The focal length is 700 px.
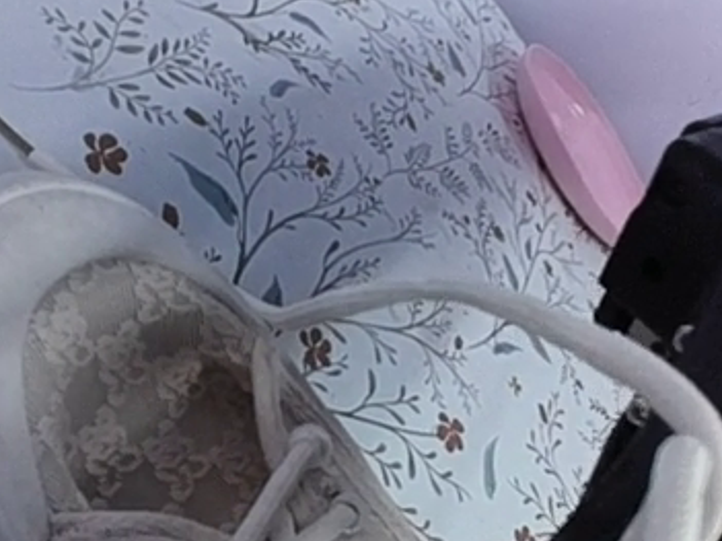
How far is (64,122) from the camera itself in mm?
200

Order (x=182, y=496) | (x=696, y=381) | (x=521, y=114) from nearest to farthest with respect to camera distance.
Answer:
(x=696, y=381), (x=182, y=496), (x=521, y=114)

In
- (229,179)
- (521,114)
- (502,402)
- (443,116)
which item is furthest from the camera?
(521,114)

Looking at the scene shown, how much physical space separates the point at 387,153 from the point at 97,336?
9.19 inches

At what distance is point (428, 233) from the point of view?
33.6 centimetres

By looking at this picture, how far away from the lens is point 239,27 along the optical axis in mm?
295

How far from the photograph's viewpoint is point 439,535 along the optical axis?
24.2cm

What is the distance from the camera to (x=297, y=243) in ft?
0.843

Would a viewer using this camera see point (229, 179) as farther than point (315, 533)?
Yes

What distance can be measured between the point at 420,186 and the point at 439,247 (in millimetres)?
35

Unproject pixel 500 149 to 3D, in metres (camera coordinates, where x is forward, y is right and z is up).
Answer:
(0.460, 0.093, 0.082)

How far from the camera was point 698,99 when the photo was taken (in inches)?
25.32

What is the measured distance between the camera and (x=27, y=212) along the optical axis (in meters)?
0.118

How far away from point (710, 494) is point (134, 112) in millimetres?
209

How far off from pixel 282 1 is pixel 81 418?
0.268 meters

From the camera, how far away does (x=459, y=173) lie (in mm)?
393

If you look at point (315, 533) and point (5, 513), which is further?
point (315, 533)

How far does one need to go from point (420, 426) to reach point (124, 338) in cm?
15.4

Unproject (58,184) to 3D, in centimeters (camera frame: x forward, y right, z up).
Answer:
(12.8, -5.9, 1.7)

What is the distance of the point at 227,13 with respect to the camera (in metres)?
0.293

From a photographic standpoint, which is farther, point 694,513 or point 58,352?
point 58,352

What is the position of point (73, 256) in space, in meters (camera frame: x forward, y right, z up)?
(0.121, -0.053, 0.003)

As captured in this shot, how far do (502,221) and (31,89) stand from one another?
281 mm
